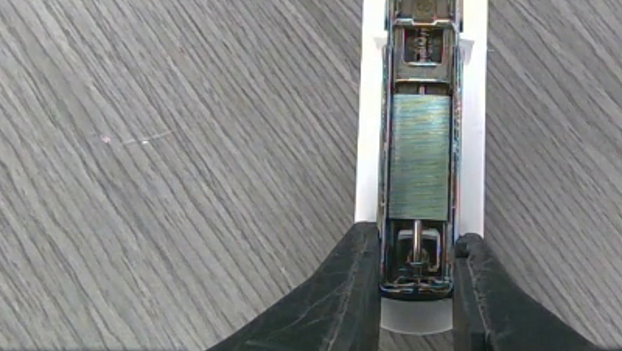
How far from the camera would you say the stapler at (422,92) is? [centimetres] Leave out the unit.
14.1
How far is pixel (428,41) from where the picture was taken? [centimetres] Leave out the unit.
14.0
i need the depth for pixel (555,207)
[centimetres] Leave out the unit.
16.0
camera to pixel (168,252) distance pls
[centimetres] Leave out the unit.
16.8
